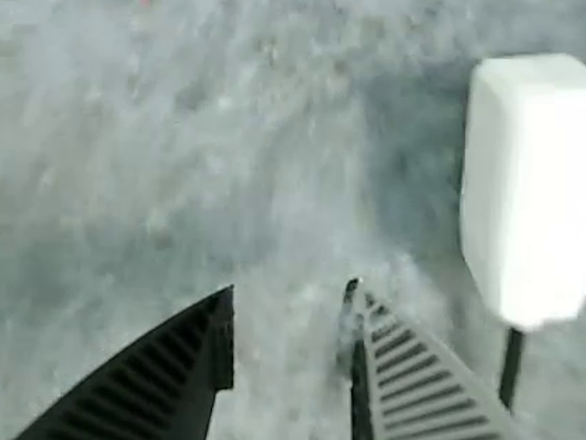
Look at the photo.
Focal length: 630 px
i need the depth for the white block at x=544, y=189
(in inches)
About 4.8 inches from the camera.
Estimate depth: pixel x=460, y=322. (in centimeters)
16.4 centimeters from the camera.
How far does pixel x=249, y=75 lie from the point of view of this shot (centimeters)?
Approximately 13.5 centimeters.
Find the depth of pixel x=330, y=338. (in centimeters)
It's about 16.4 centimeters away.
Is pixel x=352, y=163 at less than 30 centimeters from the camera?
yes
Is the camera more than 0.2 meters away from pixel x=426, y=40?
no
